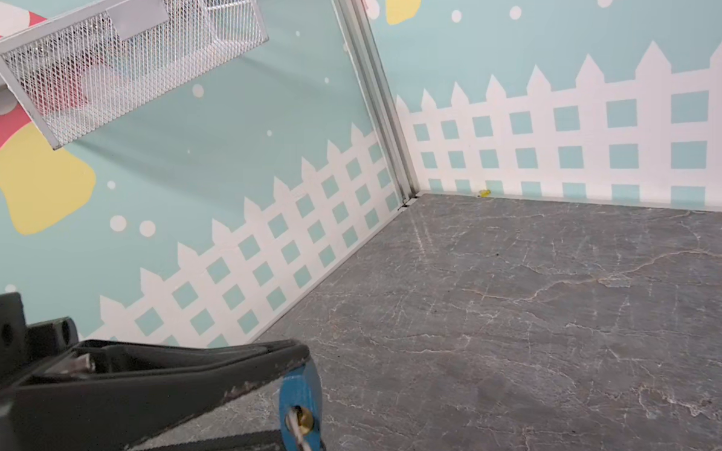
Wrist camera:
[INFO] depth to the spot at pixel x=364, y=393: 41 cm
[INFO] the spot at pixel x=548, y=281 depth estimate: 46 cm
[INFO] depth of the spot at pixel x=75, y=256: 47 cm
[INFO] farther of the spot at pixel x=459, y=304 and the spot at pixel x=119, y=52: The spot at pixel x=459, y=304
